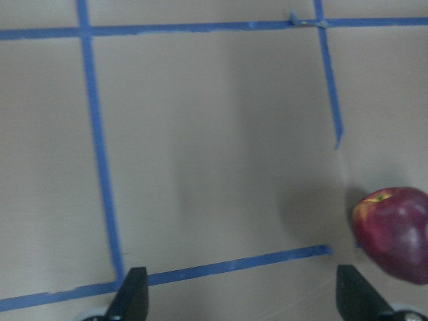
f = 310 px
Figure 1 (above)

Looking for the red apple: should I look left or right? right
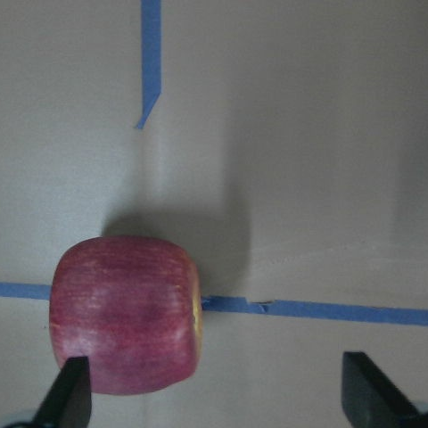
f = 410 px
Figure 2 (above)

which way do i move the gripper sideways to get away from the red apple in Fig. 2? right
